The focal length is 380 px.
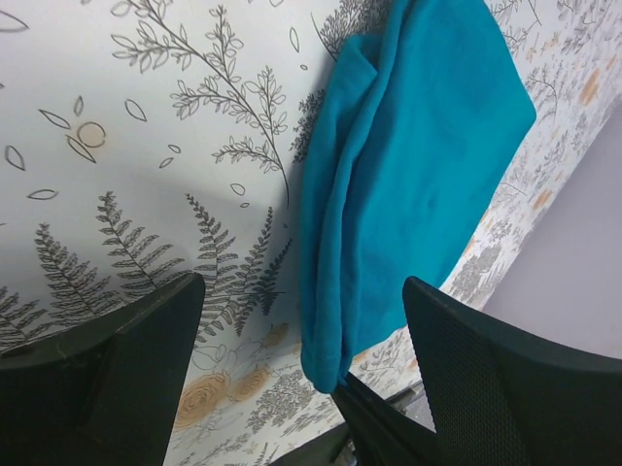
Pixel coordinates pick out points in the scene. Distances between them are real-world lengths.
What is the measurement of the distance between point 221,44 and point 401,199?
128 mm

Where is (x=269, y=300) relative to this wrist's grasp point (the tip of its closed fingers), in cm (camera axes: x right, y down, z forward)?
(-1.7, 1.7, 6.0)

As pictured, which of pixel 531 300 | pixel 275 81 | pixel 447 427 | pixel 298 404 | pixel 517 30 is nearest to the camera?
pixel 447 427

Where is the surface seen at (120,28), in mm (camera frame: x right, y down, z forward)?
(-48, -54, 98)

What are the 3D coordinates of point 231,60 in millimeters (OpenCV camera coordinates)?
(-23, -58, 124)

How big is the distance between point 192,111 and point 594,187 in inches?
29.42

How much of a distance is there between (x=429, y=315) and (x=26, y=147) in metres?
0.121

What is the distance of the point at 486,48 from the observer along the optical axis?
0.661 feet

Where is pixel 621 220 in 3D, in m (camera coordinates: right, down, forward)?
(0.527, -0.026, 0.624)

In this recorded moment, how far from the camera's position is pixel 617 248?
62.4 centimetres

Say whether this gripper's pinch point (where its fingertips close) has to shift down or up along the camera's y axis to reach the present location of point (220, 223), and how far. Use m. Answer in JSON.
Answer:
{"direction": "up", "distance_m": 0.023}

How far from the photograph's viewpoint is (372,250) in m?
0.209

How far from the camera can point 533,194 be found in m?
0.524

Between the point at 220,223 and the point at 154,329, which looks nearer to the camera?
the point at 154,329

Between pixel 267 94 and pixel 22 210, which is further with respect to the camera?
pixel 267 94

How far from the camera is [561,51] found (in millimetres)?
323

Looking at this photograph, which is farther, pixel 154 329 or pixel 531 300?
pixel 531 300

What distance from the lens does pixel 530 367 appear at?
6.4 centimetres

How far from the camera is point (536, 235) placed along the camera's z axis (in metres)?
0.685

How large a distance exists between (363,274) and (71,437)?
16.3 cm

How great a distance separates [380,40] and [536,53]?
0.210m

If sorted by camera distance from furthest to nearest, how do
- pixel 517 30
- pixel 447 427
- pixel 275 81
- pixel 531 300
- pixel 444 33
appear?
1. pixel 531 300
2. pixel 517 30
3. pixel 444 33
4. pixel 275 81
5. pixel 447 427

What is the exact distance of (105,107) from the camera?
0.105 m

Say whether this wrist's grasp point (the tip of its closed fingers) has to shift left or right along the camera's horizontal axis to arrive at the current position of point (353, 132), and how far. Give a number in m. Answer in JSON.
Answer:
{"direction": "right", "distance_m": 0.023}

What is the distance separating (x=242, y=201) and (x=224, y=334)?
7.7 centimetres

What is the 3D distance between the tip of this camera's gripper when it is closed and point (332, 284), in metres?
0.033

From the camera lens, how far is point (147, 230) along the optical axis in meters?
0.134
